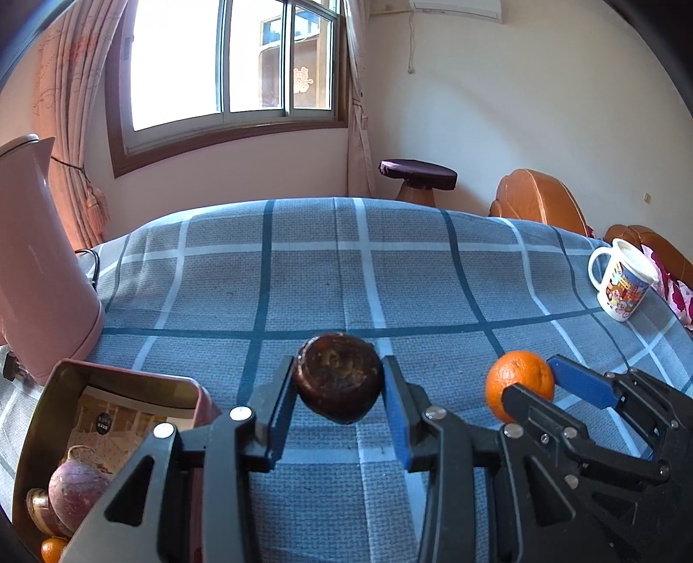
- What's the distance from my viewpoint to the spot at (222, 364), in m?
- approximately 0.185 m
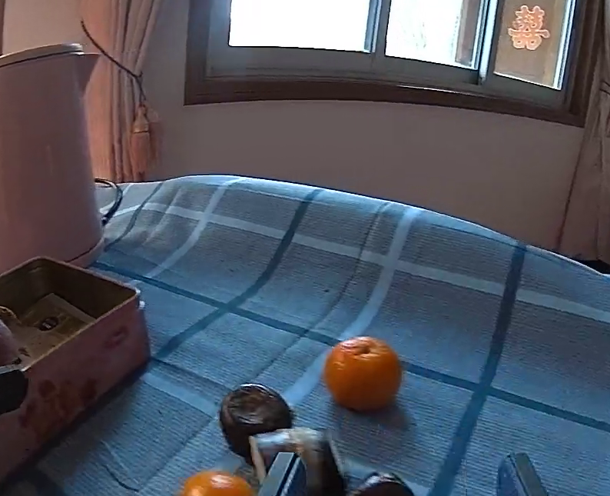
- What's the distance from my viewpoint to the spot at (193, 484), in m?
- approximately 0.182 m
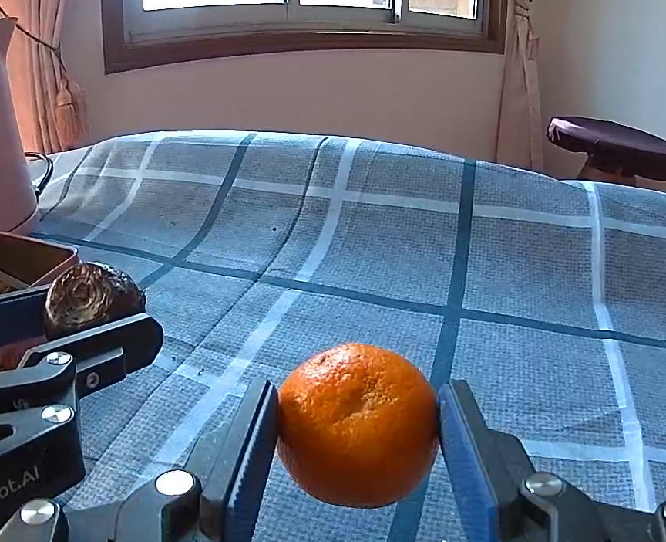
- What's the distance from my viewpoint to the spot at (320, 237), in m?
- approximately 0.369 m
